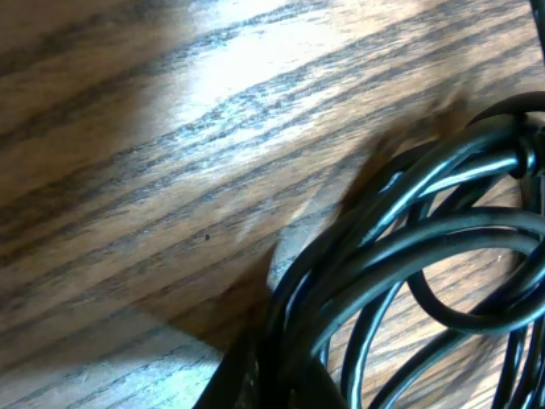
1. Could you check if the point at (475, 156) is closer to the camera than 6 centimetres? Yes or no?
No
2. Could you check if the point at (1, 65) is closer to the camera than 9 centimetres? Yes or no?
Yes
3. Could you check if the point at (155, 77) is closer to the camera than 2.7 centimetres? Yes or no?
No
